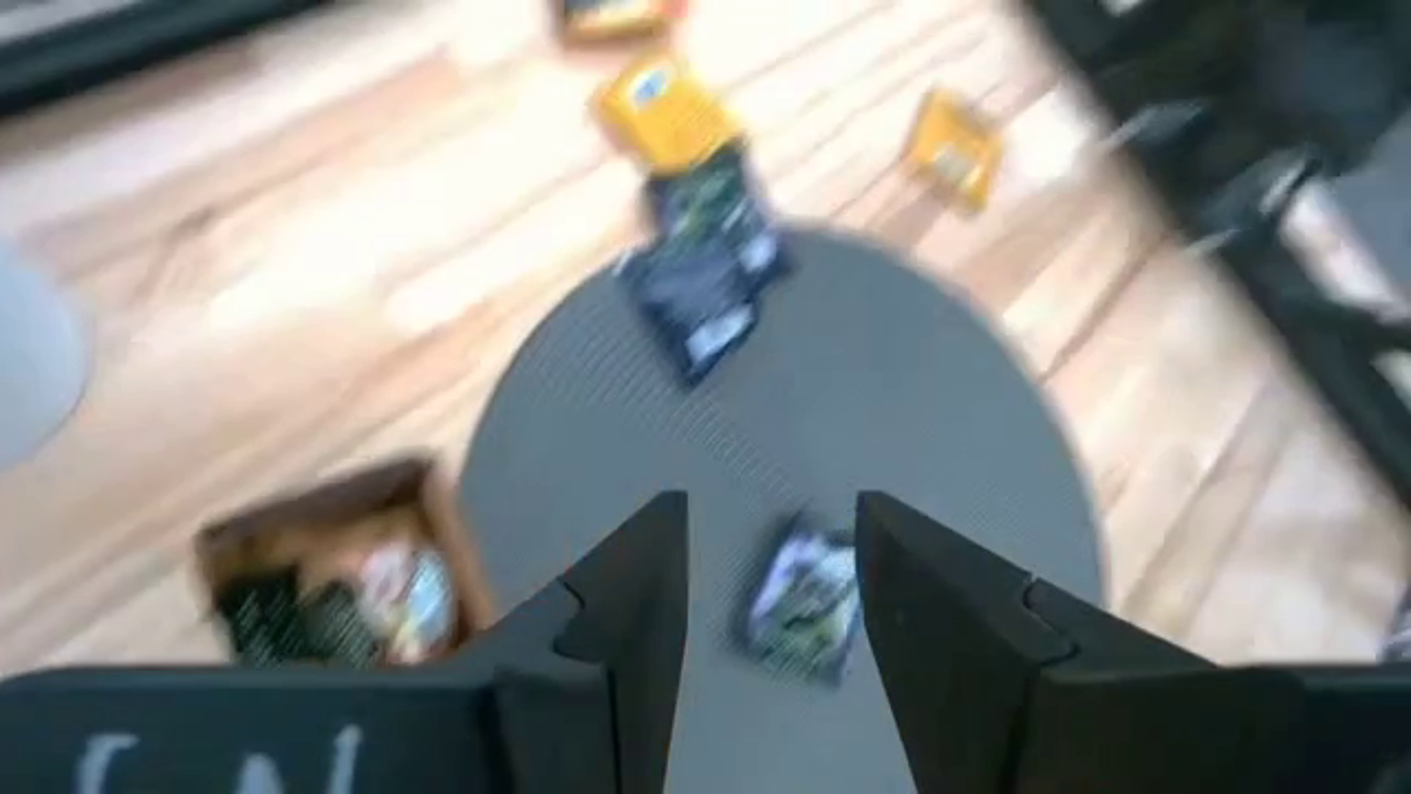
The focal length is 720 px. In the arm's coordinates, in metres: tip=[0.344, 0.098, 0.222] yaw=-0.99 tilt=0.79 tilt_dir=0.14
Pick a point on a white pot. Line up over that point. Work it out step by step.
White pot: at (40, 334)
Spot straight below the gripper: (530, 615)
Gap right in the picture ≈ -0.177 m
Gap up in the picture ≈ 0.084 m
Picture right, in the arm's axes = (cos(yaw), sin(yaw)) = (cos(-0.99), sin(-0.99)) = (0.549, -0.836)
Picture up, in the arm's axes = (-sin(yaw), cos(yaw)) = (0.836, 0.549)
Move = gap right × picture right + gap up × picture up = -0.177 × (0.549, -0.836) + 0.084 × (0.836, 0.549) = (-0.027, 0.194) m
Target = tip + move = (0.344, 0.098) + (-0.027, 0.194) = (0.317, 0.292) m
Distance to move = √((-0.027)² + 0.194²) = 0.196 m
Lined up before the move (within 0.02 m)? 0.196 ≥ 0.02, so no
